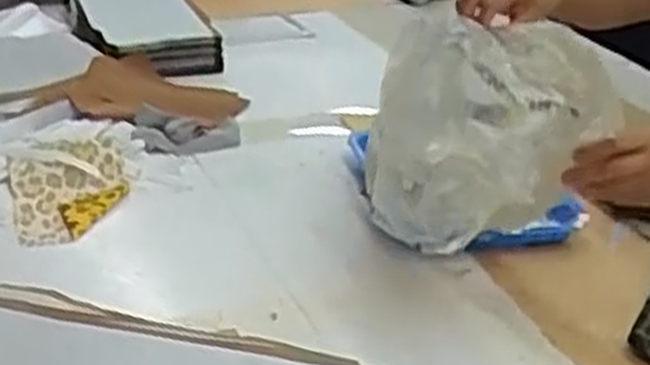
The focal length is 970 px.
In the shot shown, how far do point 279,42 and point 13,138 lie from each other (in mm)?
549

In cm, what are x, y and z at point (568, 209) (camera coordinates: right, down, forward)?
(25.5, 2.8, 103.3)

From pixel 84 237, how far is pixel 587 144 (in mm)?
517

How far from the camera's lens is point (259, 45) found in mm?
1628

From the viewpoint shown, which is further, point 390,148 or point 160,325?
point 390,148

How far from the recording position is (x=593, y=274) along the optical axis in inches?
39.97

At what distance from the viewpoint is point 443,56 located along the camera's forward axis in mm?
858

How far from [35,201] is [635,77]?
817 mm

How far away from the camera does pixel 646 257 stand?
1020mm

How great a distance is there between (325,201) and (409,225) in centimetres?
20.3

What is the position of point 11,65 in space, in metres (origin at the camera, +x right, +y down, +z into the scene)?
(-0.444, -0.167, 1.357)

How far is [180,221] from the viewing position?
1.097m

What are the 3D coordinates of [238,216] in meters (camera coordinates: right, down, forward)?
(-0.102, 0.040, 1.141)

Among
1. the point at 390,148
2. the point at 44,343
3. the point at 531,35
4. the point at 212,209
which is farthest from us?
the point at 212,209

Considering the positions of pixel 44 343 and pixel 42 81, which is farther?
pixel 42 81

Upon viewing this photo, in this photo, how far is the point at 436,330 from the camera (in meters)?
0.919

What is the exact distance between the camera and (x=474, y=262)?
991mm

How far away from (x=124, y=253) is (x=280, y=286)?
0.594 ft

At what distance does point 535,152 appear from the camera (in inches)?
33.31

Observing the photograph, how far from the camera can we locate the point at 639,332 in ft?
2.906

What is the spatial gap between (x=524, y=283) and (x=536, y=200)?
190 mm

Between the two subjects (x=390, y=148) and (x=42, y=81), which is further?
(x=42, y=81)

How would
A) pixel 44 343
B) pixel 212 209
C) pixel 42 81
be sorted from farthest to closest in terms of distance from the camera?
1. pixel 42 81
2. pixel 212 209
3. pixel 44 343
